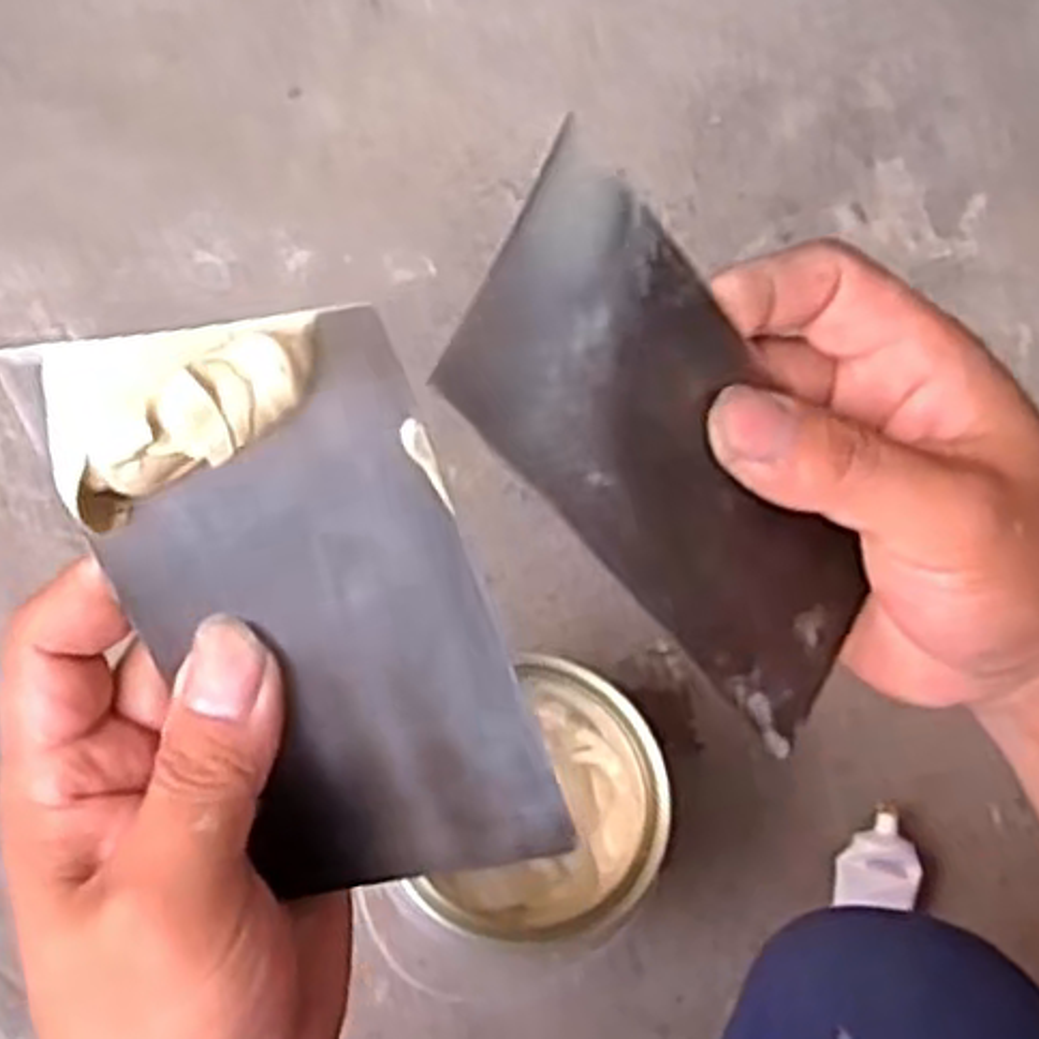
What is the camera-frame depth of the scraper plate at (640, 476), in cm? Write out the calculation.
Edge pixels: (568, 117), (780, 756)
Actual size parallel to the image plane ≈ 15.2 cm
Size in pixels = √((780 - 568)² + (756 - 117)²) = 673 px
Focal length ≈ 1320 px
Distance from the camera = focal length × actual size / size in pixels = 1320 × 15.2 / 673 = 29.8 cm
